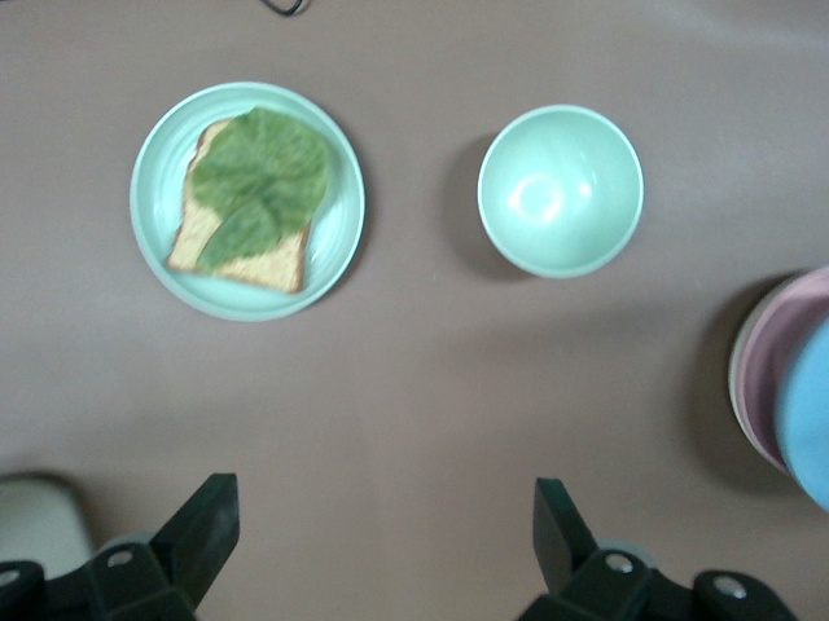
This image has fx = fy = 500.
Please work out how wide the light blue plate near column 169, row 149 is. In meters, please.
0.201
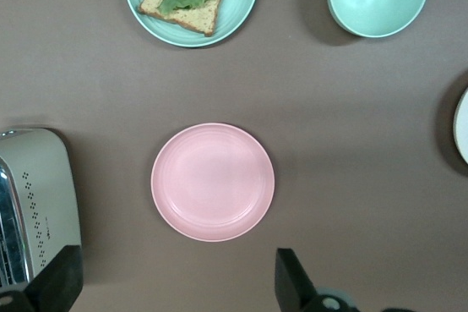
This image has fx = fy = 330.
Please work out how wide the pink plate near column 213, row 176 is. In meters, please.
0.201
